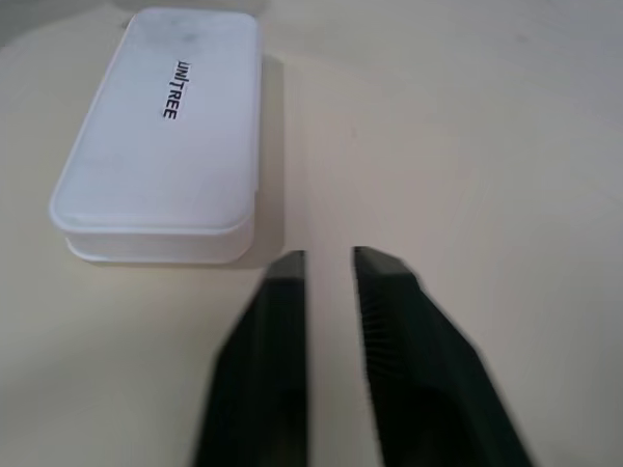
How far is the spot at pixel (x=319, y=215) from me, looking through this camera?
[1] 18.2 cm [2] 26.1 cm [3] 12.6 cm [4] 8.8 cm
1

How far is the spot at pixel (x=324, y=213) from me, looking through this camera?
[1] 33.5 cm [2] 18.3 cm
2

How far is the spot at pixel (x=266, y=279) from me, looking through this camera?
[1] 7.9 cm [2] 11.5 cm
1

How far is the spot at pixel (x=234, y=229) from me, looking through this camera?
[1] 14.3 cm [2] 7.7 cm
1

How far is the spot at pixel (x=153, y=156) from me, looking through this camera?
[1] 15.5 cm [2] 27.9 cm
1

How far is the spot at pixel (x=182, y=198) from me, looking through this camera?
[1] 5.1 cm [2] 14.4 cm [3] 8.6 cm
2

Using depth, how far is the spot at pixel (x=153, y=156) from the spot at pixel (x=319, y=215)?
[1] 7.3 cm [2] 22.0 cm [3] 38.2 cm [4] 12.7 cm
1

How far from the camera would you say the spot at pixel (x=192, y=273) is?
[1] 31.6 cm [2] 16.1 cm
2

